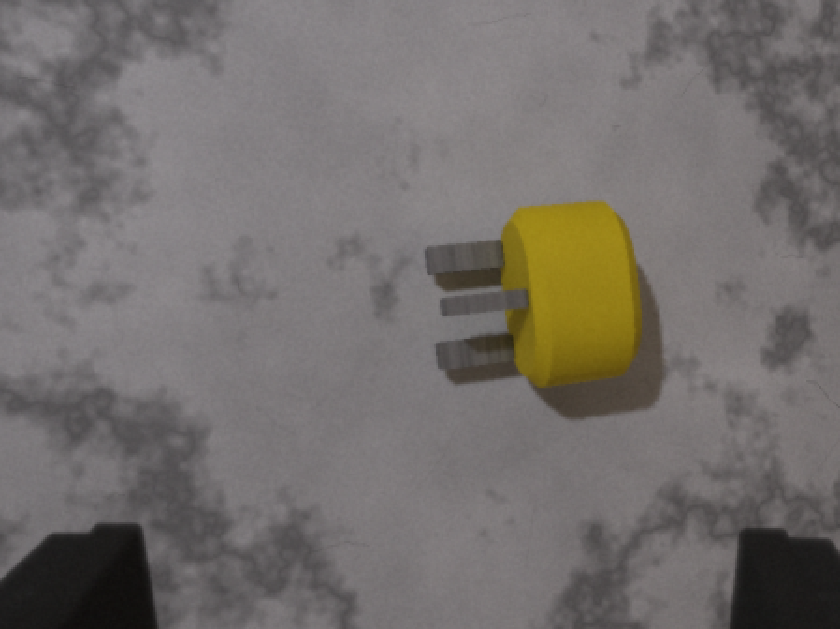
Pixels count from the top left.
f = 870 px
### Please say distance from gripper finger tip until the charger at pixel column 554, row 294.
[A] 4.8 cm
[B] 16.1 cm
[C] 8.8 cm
[C] 8.8 cm

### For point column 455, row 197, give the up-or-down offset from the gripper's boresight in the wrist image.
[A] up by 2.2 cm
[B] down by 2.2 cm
[A] up by 2.2 cm

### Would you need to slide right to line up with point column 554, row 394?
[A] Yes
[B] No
[A] Yes

